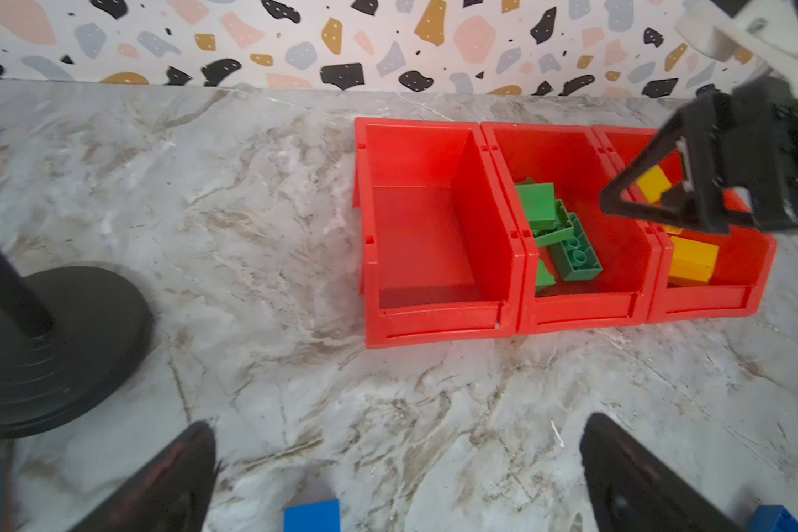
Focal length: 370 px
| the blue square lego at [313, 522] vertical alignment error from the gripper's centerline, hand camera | 145 millimeters down |
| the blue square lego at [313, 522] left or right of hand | left |
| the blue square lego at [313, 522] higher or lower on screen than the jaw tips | lower |
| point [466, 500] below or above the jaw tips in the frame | below |
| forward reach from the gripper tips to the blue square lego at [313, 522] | 59 millimeters |
